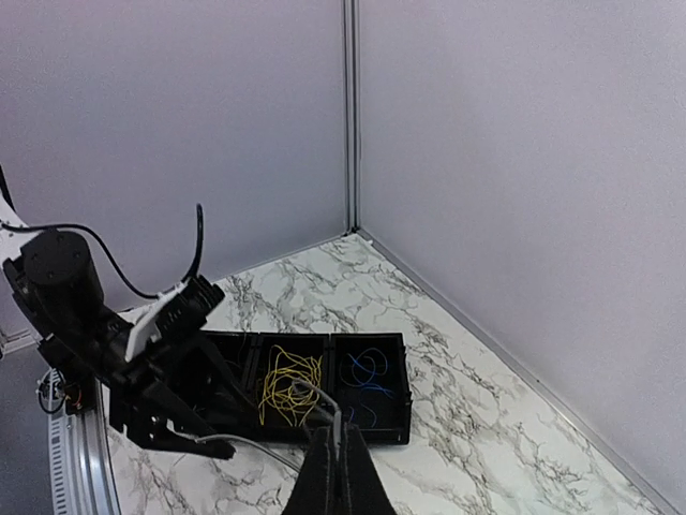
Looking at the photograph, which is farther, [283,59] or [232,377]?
[283,59]

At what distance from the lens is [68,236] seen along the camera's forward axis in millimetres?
246

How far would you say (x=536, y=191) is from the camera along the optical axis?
51.0 centimetres

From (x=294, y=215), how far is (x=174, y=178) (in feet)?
1.088

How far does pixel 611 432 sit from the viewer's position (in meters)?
0.454

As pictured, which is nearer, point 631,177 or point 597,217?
point 631,177

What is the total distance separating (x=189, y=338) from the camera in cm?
29.2

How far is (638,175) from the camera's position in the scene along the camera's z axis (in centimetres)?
34.9

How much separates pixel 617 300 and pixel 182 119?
2.807 feet

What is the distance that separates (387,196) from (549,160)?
1.501ft

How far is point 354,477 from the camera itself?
0.068 meters

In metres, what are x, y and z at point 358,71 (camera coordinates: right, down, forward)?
(0.059, -0.443, 0.821)

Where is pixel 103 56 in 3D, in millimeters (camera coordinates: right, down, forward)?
(-447, -384, 549)

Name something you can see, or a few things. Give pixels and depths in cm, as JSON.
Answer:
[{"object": "black compartment tray", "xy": [402, 354], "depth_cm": 56.6}]

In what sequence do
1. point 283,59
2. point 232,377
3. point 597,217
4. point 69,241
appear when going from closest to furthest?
point 69,241 → point 232,377 → point 597,217 → point 283,59

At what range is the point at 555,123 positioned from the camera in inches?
17.30

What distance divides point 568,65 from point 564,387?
52.5 cm

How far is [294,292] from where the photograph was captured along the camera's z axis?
0.815 metres
